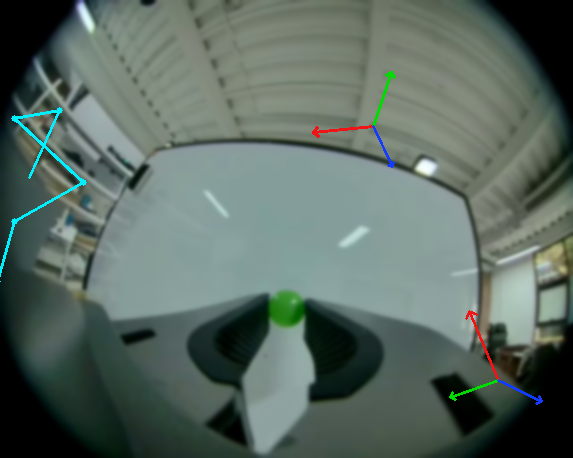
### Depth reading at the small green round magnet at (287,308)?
9.8 cm

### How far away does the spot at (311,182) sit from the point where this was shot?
26.0 cm

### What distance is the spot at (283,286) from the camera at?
18.7 cm

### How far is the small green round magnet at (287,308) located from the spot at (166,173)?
52.8 cm

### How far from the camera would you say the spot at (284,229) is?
22.4 cm

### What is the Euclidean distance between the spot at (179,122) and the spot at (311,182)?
278.3 cm

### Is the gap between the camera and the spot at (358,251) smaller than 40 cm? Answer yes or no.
Yes

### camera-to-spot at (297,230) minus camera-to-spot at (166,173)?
-12.7 cm

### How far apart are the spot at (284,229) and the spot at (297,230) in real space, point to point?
2.2 cm

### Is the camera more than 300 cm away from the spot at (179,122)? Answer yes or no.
No

